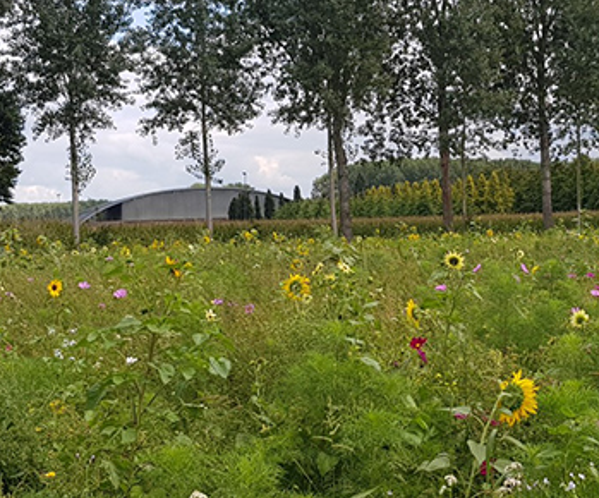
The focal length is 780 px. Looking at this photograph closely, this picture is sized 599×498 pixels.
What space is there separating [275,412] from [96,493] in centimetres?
62

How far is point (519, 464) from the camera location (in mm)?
2239

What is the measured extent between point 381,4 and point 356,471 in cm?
2153

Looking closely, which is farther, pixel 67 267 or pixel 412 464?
pixel 67 267

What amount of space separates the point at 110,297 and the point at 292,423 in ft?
10.5

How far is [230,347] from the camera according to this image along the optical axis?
272 centimetres

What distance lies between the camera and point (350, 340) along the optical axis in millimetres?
2712

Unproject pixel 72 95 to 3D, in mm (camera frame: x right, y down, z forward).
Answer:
(-7300, -4962, 25158)

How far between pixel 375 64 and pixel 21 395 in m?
20.3

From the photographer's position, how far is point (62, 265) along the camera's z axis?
25.0 ft

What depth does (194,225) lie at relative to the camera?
28645 mm

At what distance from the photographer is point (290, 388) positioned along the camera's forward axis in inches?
102

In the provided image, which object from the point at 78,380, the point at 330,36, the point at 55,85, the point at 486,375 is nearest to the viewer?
the point at 486,375

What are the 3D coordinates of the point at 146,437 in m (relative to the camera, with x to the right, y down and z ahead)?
(-0.49, 0.60, 2.54)

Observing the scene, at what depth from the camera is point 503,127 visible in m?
24.6

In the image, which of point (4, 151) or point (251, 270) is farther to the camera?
point (4, 151)

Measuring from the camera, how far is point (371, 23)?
2209cm

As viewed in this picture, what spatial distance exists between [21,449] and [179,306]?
2.18 ft

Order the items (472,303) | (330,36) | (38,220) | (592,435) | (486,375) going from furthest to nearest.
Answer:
(38,220)
(330,36)
(472,303)
(486,375)
(592,435)

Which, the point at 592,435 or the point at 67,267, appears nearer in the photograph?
the point at 592,435

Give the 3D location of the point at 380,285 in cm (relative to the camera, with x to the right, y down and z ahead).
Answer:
(50, 23, 485)

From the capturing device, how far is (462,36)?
21459 millimetres

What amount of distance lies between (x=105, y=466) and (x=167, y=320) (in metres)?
0.57
